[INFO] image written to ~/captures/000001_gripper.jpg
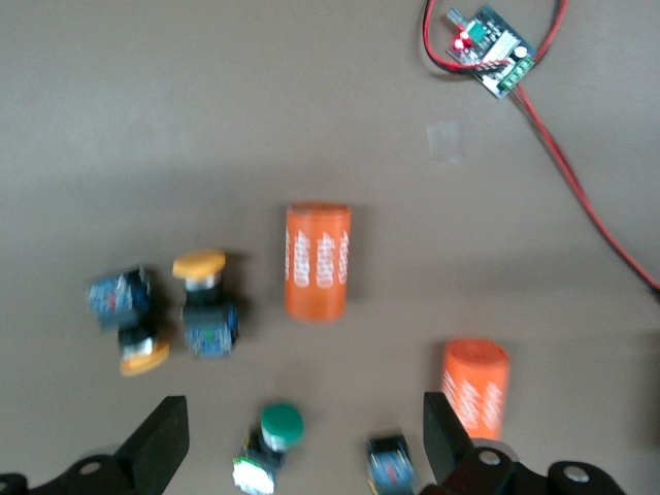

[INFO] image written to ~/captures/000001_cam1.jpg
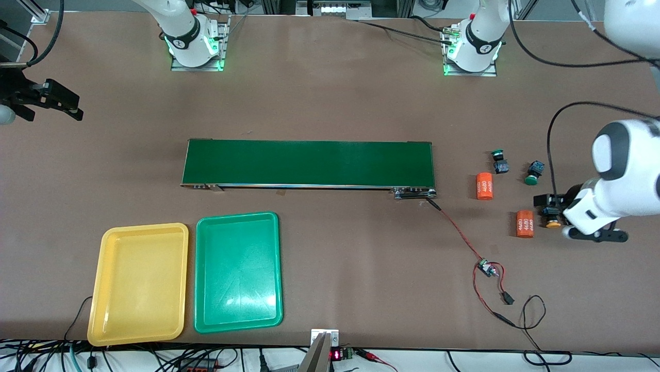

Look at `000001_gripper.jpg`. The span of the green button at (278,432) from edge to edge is 4 cm.
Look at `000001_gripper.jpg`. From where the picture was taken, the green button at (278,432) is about 33 cm away.
